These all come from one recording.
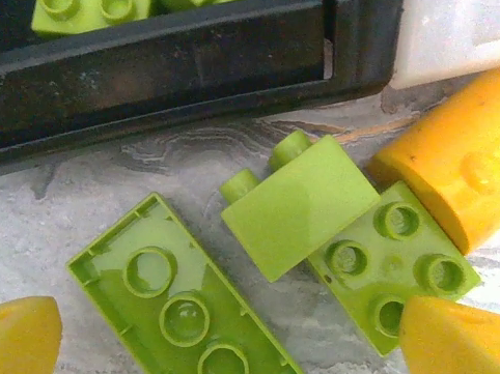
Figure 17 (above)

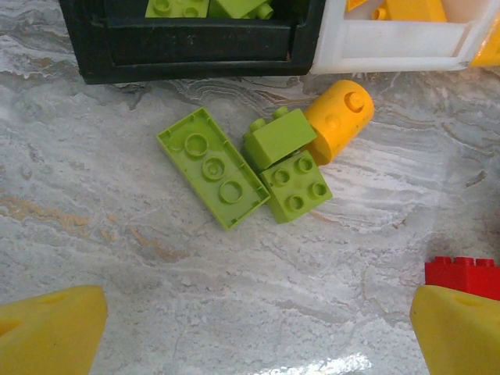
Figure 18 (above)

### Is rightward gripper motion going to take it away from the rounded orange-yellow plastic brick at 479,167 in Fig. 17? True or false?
False.

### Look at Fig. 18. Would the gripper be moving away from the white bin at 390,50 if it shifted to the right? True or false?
False.

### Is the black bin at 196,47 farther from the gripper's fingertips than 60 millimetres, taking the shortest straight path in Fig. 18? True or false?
True.

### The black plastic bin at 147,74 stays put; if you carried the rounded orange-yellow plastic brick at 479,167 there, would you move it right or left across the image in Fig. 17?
Left.

